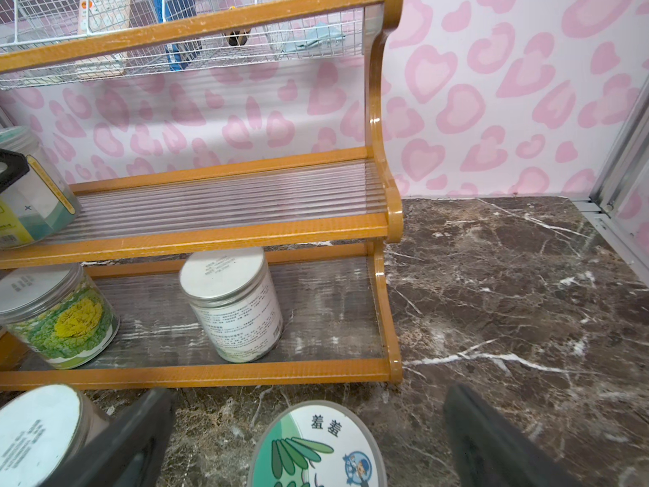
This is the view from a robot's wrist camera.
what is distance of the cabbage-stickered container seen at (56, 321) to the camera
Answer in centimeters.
I'd say 28.1cm.
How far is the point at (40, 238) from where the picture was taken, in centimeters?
That's 26.3cm.
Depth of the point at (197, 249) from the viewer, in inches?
Looks like 9.3in.
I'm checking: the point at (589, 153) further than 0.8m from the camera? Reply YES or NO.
NO
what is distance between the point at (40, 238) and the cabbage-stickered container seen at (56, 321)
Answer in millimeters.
Best guess: 85mm.
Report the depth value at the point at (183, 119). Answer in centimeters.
It's about 53.8cm away.
